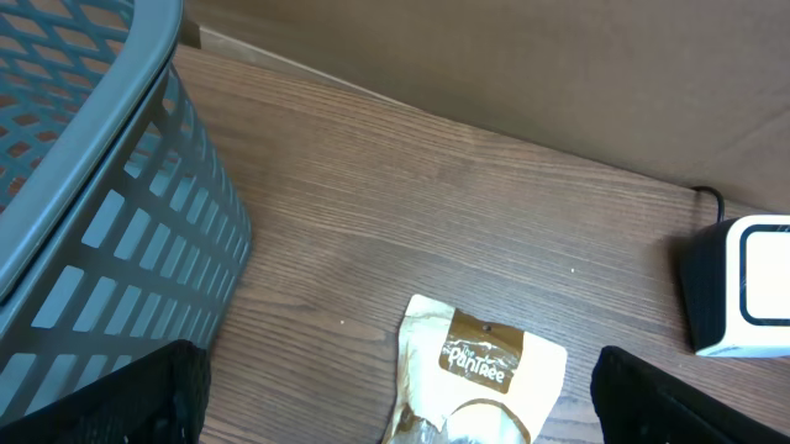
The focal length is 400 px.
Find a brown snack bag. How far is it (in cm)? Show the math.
Position in the image: (482, 370)
Edge pixels: (397, 368), (559, 393)
Apparent size = sqrt((559 - 397)**2 + (393 - 368)**2) = 164 px
Physical size ~ 14.8 cm
Distance = focal length * physical size / apparent size = 400 * 14.8 / 164 = 36.1 cm
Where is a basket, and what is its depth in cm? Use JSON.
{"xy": [125, 221], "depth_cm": 18.6}
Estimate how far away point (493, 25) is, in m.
0.371
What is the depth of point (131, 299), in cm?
21.2
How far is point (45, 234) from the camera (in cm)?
12.9
